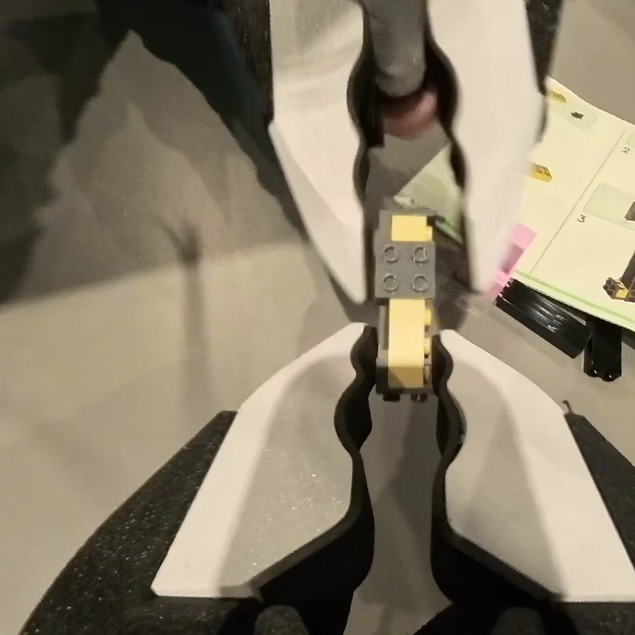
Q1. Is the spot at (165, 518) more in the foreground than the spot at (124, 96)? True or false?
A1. true

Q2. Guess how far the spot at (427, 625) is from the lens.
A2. 15.5 cm

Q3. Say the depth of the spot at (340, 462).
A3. 8.0 cm

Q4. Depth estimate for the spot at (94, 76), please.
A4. 28.8 cm

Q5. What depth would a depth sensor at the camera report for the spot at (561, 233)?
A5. 25.1 cm

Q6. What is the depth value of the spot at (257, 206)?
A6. 25.1 cm

